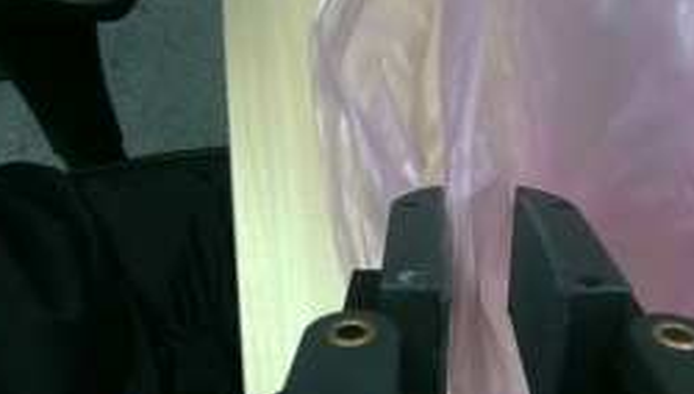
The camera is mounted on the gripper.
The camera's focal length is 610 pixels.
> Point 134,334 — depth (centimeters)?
38.9
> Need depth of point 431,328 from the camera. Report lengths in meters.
0.079
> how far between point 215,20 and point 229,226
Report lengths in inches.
37.9
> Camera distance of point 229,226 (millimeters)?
435
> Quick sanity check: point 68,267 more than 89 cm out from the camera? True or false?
false
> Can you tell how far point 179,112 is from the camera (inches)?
47.1
